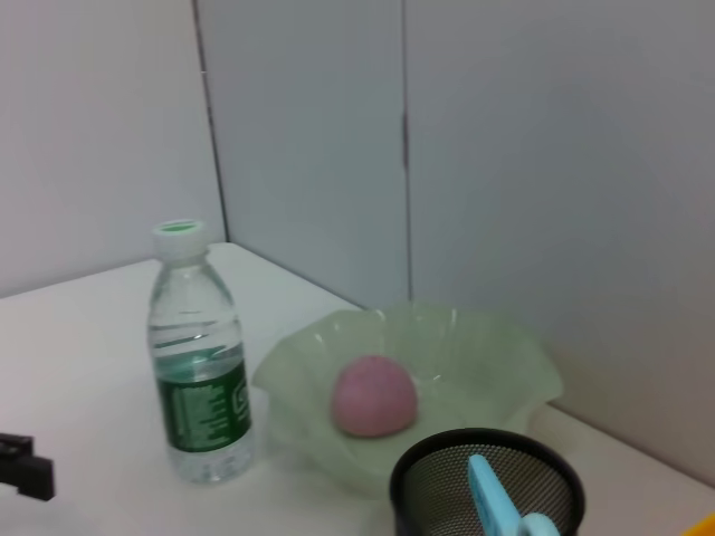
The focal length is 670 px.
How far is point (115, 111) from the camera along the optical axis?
0.826m

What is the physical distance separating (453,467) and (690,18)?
0.891 feet

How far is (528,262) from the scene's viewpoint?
511mm

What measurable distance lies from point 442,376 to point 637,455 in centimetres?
15.7

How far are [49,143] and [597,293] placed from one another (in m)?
0.641

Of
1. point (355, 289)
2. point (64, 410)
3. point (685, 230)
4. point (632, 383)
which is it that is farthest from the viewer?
point (355, 289)

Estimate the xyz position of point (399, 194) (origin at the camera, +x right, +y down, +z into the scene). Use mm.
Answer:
(31, -69, 616)

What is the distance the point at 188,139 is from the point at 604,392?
625 millimetres

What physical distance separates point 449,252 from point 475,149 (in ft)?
0.322

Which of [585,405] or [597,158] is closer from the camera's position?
[597,158]

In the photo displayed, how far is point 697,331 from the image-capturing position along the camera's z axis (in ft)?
1.365

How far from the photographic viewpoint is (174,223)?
428mm

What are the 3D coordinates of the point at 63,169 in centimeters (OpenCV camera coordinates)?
(-35.9, -12.0, 81.1)

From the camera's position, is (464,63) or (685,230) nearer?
(685,230)

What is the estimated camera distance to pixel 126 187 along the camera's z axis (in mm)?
861

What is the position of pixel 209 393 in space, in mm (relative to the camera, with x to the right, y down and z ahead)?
(-100, 80, 437)

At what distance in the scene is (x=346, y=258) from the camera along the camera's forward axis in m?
0.720

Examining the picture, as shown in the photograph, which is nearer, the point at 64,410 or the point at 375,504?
the point at 375,504

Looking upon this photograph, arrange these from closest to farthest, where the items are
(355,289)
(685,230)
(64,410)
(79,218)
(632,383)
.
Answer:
1. (685,230)
2. (632,383)
3. (64,410)
4. (355,289)
5. (79,218)

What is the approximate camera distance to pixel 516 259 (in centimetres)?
52.0

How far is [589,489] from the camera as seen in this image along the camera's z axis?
440mm

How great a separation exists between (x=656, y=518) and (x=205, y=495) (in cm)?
28.6

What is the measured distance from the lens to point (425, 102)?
1.823 ft
